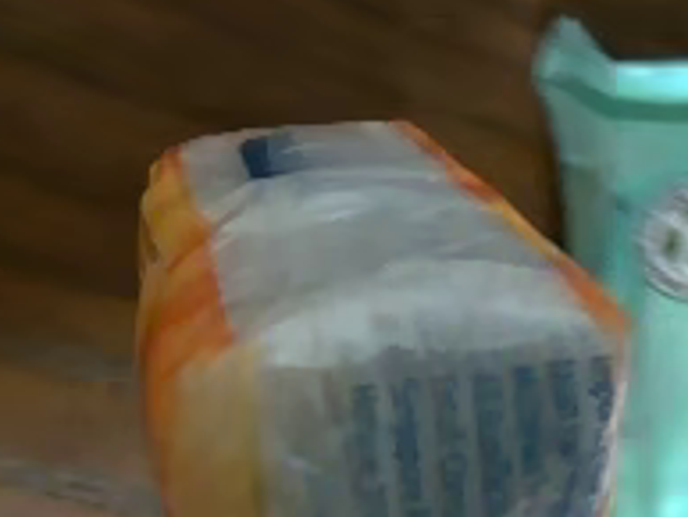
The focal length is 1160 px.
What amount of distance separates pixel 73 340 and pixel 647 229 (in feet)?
0.220

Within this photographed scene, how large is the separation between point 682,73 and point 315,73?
1.72 inches

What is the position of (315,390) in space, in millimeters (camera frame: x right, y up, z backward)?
(-1, -7, -61)

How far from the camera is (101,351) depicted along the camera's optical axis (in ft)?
0.445

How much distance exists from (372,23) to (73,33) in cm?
3.6

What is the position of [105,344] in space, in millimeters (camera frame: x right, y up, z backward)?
(-28, -10, -136)

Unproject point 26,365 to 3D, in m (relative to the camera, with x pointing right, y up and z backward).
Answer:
(-0.036, -0.012, -0.133)

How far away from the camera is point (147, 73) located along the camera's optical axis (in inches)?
5.36

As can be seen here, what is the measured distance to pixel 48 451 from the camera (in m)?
0.134

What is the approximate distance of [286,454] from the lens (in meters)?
0.061

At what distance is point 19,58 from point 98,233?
0.82 inches

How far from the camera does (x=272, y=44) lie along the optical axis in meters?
0.141

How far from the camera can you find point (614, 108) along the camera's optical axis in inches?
5.47

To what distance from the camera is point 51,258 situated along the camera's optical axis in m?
0.134

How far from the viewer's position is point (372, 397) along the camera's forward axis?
0.061m

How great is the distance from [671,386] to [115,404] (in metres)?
0.064

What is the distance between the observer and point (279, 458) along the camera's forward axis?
0.199 ft
